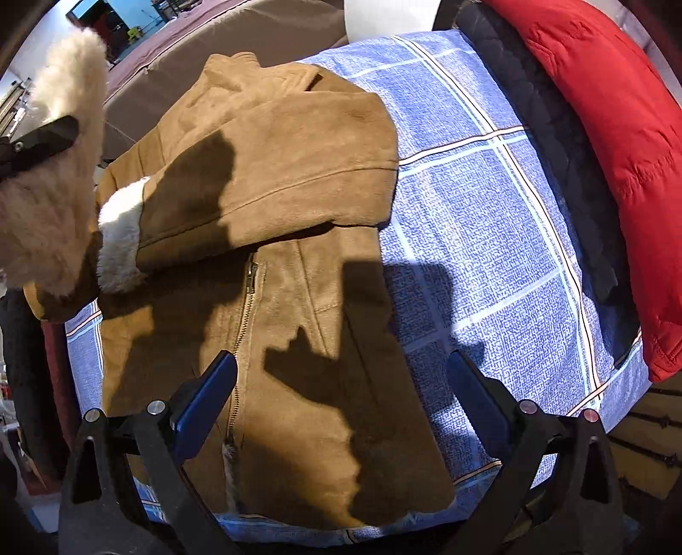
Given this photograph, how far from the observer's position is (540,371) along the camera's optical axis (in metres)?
0.180

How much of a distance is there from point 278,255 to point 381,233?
9.3cm

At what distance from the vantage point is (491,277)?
206 millimetres

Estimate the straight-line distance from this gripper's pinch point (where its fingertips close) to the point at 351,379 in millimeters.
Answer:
81

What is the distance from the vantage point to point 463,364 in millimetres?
91

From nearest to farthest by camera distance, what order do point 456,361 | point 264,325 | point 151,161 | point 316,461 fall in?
point 456,361 < point 316,461 < point 264,325 < point 151,161

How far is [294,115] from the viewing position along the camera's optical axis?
0.641 ft

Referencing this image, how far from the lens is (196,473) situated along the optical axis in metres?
0.196

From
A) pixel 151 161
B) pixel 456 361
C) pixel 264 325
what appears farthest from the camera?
pixel 151 161

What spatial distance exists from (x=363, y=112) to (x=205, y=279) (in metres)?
0.216

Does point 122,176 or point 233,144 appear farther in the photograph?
point 122,176

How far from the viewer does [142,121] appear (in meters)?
0.723

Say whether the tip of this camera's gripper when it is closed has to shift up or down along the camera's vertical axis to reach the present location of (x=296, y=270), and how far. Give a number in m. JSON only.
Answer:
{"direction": "up", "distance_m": 0.043}

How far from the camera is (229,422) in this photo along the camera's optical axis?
206 millimetres

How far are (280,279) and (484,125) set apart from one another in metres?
0.279

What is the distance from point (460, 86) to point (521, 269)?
0.236m

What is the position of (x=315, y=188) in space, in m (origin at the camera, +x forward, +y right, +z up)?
(0.199, -0.018, 0.070)

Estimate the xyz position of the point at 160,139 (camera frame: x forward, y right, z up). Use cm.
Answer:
(27.6, -25.5, 19.9)

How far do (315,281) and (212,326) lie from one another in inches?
4.42

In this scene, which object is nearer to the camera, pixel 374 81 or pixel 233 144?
pixel 233 144

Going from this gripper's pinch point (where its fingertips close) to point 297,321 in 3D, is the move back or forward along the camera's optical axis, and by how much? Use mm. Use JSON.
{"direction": "forward", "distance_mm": 86}

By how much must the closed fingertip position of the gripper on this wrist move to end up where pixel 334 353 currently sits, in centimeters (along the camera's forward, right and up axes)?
(7.5, -0.4, -2.4)

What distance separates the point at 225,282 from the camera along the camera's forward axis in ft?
0.775

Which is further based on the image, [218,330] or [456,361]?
[218,330]

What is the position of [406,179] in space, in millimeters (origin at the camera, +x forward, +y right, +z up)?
(234, 65, 94)

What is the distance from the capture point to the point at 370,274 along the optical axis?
0.212m

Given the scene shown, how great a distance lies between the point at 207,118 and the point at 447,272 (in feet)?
1.010
